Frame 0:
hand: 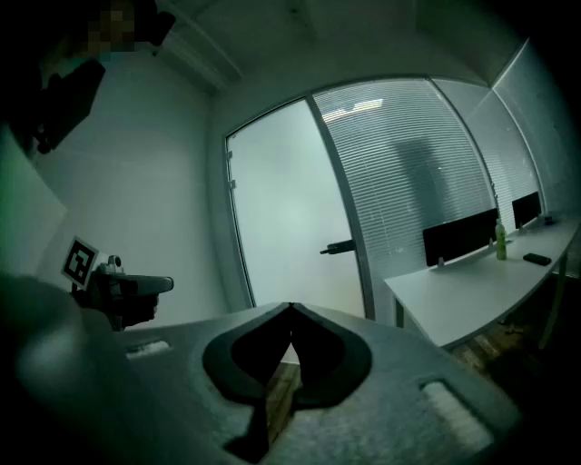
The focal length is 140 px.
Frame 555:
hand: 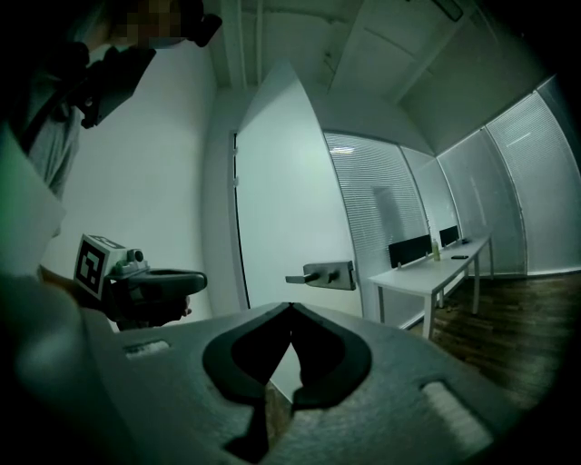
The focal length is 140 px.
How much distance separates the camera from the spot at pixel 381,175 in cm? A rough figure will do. About 134 cm from the camera.
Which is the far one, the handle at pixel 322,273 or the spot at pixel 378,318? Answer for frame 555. The spot at pixel 378,318 is further away.
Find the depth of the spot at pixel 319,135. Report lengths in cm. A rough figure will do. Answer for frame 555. Estimated at 37 cm.
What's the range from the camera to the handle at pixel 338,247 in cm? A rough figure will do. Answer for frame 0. Roughly 84 cm.
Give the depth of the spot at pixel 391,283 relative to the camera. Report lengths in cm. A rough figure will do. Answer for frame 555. The camera is 85 cm from the spot at pixel 391,283.
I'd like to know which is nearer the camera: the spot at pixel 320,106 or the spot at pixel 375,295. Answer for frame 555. Going with the spot at pixel 375,295.
